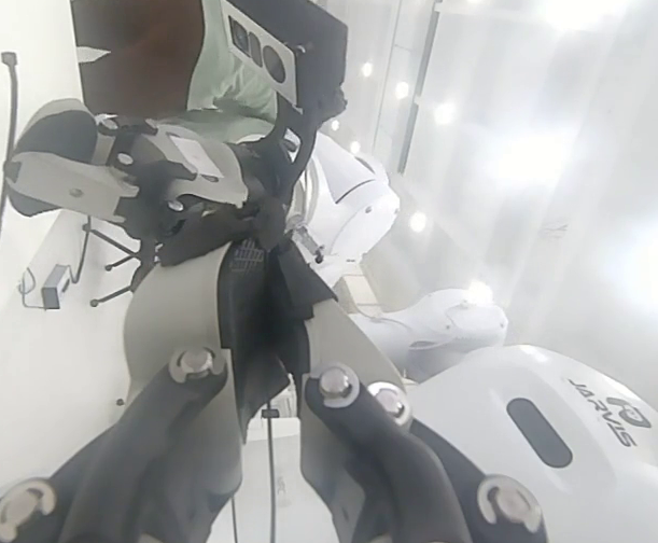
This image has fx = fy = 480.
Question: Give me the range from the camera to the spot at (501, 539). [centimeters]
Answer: 7.0cm

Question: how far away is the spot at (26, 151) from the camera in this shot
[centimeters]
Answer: 19.8cm

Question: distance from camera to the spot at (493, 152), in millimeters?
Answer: 5170mm

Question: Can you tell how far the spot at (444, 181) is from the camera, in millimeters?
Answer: 5664mm

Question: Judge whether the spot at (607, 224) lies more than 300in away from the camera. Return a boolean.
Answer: false

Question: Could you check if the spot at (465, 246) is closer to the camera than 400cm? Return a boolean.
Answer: false

